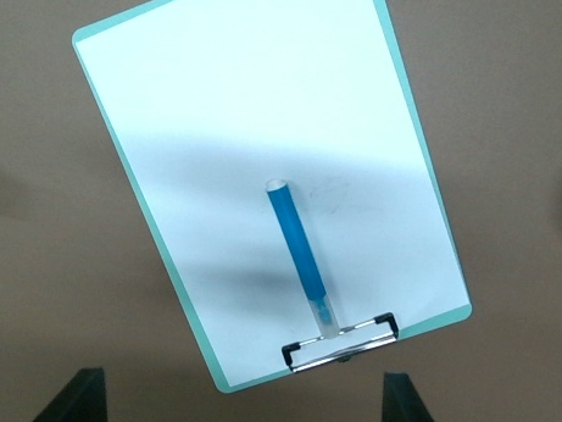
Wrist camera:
What is the direct line distance between the metal clip seen at (341,339) and the point at (174,65)?
25.1 cm

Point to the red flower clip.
not visible

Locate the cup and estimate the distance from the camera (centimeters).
not in this picture

At which pixel can you see a marker, and how far away, in centimeters?
(298,251), 36.3 cm

